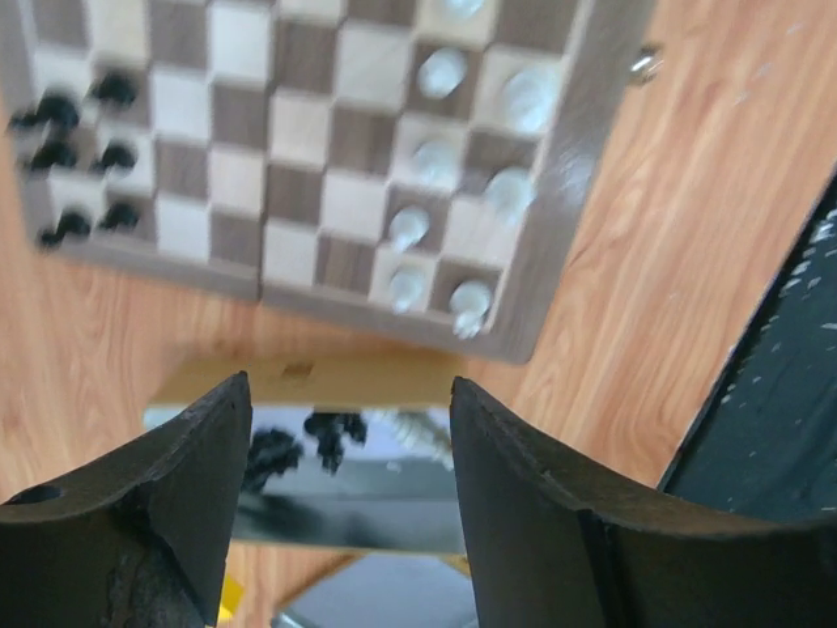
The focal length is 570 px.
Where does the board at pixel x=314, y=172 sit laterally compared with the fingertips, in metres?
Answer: left by 0.018 m
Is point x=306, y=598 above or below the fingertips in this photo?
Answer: below
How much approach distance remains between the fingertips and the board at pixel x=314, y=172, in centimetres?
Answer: about 13.8 cm
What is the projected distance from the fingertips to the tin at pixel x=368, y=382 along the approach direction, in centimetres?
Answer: about 8.9 cm
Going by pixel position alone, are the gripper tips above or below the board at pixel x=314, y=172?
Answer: below
